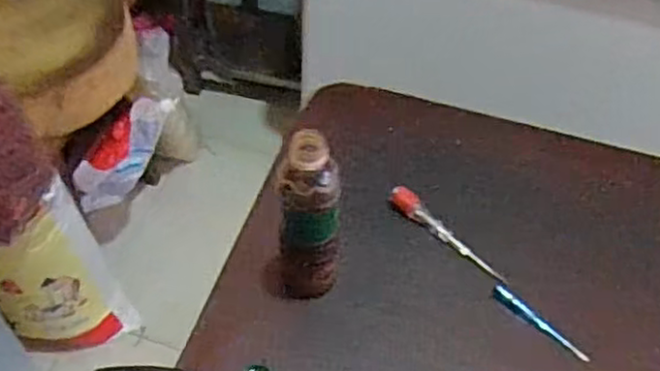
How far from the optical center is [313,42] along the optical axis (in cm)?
144.0

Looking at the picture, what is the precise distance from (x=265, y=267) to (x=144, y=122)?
3.160ft

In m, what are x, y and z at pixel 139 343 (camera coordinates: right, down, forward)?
(-0.428, 0.354, 1.551)

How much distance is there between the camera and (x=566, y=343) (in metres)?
0.720

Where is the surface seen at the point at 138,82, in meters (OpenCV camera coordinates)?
(-0.430, -0.229, 1.576)

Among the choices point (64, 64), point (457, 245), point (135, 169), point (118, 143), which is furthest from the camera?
point (135, 169)

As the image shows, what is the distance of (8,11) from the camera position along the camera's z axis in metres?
1.581

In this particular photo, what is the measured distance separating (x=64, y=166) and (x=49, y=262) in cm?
21.4

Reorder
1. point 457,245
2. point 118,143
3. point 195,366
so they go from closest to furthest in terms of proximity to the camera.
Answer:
point 195,366
point 457,245
point 118,143

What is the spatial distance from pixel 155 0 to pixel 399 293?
5.110 ft

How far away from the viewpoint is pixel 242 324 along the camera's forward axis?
722mm

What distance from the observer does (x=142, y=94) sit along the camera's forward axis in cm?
158.4

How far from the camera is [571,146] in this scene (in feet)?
3.094

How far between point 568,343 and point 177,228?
1262 millimetres

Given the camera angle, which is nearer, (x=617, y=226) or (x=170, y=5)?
(x=617, y=226)

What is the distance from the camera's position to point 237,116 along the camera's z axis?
203.1cm

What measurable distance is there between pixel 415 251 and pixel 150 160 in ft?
3.801

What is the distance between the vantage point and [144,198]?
180.0 cm

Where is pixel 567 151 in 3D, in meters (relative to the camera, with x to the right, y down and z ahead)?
(0.312, -0.044, 0.937)

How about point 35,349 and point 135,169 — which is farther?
point 135,169

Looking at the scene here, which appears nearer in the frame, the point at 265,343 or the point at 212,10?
the point at 265,343

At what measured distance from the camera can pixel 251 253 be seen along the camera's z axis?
755 mm

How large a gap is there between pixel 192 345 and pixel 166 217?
1.131 metres
